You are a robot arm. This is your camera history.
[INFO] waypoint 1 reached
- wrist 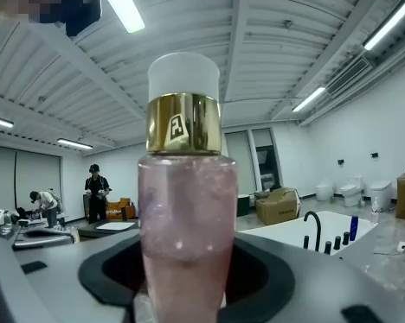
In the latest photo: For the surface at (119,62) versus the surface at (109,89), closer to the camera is the surface at (119,62).
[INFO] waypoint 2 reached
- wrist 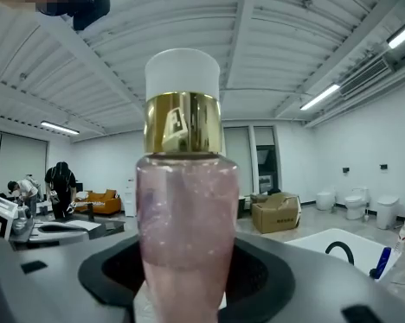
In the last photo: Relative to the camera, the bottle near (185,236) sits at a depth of 0.07 metres.
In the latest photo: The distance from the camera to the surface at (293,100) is 2.67 metres.
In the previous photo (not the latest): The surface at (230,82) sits 2.09 metres from the camera.
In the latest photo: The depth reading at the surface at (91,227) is 0.82 metres.
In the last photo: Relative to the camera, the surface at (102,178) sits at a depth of 3.77 metres.
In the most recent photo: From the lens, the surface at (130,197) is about 3.41 metres away.
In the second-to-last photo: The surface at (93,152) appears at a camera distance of 4.25 metres.
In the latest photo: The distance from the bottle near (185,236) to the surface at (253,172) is 4.01 metres.
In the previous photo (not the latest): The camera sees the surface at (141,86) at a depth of 2.00 metres.
